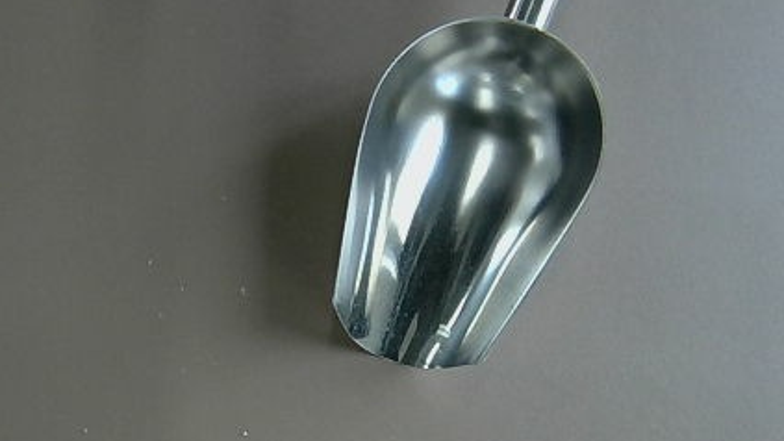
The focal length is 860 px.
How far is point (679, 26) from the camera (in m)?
0.40
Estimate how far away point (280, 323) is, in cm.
38.7
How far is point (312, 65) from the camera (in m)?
0.39
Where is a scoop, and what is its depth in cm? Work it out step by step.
Location: (479, 149)
Opposite edges: (381, 81), (600, 136)
Apparent span = sqrt((600 - 381)^2 + (136 - 81)^2) = 226 px
Real span: about 9.3 cm
Depth = focal length * real span / apparent span = 860 * 9.3 / 226 = 35.4 cm
